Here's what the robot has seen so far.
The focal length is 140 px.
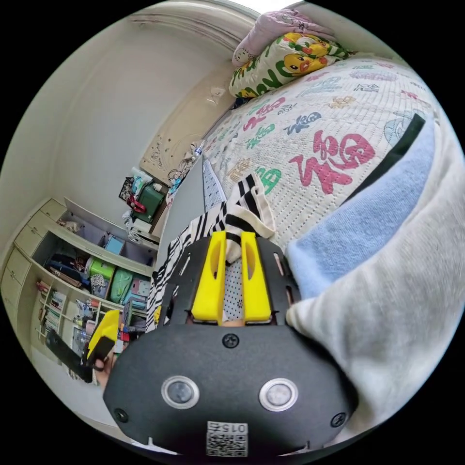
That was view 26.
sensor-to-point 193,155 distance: 113.8cm
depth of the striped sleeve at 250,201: 21.4cm
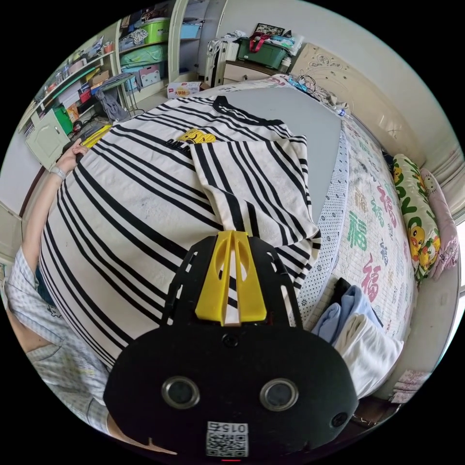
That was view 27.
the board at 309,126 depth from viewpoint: 35.3cm
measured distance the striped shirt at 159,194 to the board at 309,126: 54.1cm
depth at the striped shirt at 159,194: 18.4cm
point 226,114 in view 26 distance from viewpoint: 126.9cm
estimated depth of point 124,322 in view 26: 103.5cm
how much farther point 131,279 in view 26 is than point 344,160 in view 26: 157.0cm
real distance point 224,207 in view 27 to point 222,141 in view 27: 16.1cm
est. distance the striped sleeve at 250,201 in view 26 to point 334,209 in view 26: 12.8cm
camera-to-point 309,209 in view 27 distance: 22.4cm
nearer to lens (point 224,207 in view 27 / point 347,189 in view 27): point 224,207 in view 27
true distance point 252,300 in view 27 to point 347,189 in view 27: 41.6cm
